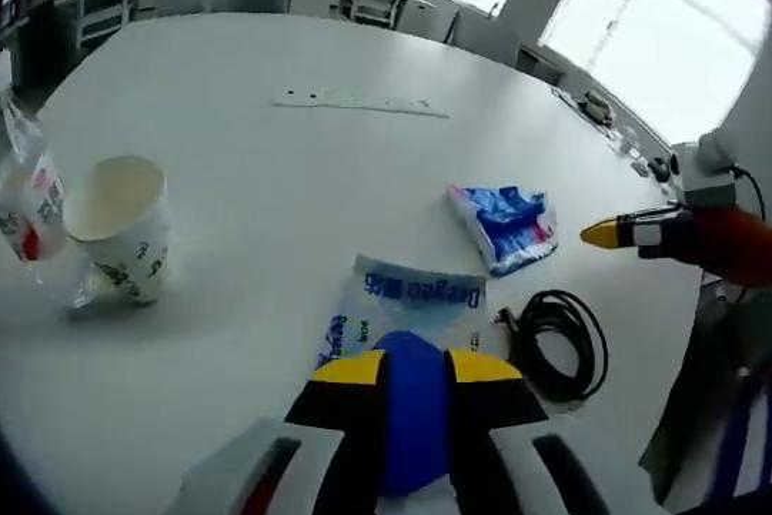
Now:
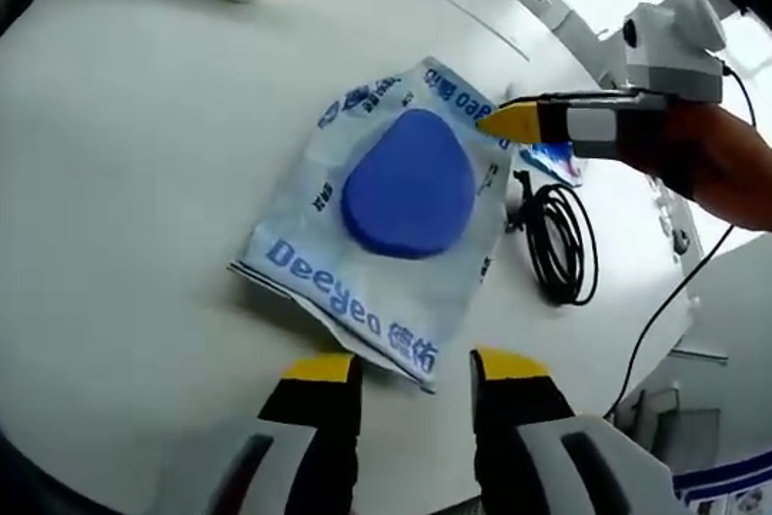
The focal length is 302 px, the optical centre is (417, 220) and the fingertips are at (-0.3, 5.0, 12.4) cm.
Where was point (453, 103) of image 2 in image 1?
[406, 297]
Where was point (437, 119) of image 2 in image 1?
[408, 336]
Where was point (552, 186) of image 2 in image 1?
[541, 294]
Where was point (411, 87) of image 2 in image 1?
[361, 315]
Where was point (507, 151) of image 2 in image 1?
[479, 306]
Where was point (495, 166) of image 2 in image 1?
[475, 335]
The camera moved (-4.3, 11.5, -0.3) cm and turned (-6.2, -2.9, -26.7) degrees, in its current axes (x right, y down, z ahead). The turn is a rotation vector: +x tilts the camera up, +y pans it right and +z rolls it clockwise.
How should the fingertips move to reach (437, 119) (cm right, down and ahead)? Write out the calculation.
In image 1: (408, 336)
Lens distortion: small
With the camera's turn undone = (408, 336) rotated by (6.2, 2.9, 26.7) degrees = (381, 288)
Parallax in y = 288 - 119 = 169 px
Pixels from centre = 288 - 220 = 68 px
Depth = (focal length × move down - pixels from centre × move ahead) / parallax = (302 × 11.5 - 68 × (-0.3)) / 169 = (3473 - (-20.4)) / 169 = 3493.4 / 169 = 20.7 cm
Right of the camera ≈ 1.4 cm
Down from the camera ≈ -7.2 cm
Offset = (right, down, depth) - fingertips = (1.4, -7.2, 20.7) - (-0.3, 5.0, 12.4) = (1.7, -12.2, 8.3) cm
Would the fingertips close on that exact spot? no
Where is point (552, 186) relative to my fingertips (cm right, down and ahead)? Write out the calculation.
In image 1: (541, 294)
Lens distortion: too large to triangulate
Depth by eye ≈ 25.1 cm
Right of the camera ≈ 12.2 cm
Down from the camera ≈ -3.1 cm
Offset = (right, down, depth) - fingertips = (12.2, -3.1, 25.1) - (-0.3, 5.0, 12.4) = (12.5, -8.1, 12.7) cm
Would the fingertips close on that exact spot? no
